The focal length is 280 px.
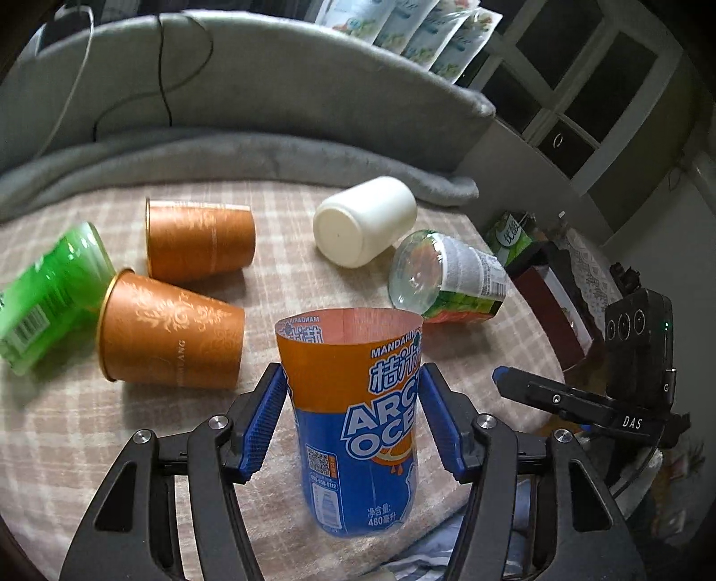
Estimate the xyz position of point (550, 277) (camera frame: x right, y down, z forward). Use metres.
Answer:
(0.659, -0.066, 0.749)

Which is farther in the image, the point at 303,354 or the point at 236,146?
the point at 236,146

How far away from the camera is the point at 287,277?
0.24 metres

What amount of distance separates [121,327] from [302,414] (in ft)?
0.34

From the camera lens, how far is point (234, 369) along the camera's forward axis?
0.462 feet

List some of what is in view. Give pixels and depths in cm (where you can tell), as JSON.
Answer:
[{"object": "checked cushion", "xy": [291, 277], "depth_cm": 24.5}, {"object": "orange-and-blue Arctic Ocean cup", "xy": [358, 411], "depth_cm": 9.0}, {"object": "grey blanket", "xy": [224, 152], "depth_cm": 25.5}, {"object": "labelled cup", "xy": [448, 282], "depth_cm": 21.0}, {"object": "white cup", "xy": [363, 221], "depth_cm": 22.6}, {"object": "green cup", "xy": [49, 286]}]

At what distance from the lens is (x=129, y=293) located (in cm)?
11.2

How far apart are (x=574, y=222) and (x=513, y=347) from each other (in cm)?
101.7

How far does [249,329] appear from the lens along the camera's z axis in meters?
0.20

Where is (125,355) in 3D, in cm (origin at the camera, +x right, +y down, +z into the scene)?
(-11.9, 3.0, 10.5)

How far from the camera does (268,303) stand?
220 mm

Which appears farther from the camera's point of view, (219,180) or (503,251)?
(503,251)

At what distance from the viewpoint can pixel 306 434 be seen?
0.10 m

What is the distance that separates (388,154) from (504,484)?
1.449 feet

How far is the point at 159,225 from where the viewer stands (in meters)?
0.14

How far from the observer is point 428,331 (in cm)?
26.9

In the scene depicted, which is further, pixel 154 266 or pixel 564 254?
pixel 564 254

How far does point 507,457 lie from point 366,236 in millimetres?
200
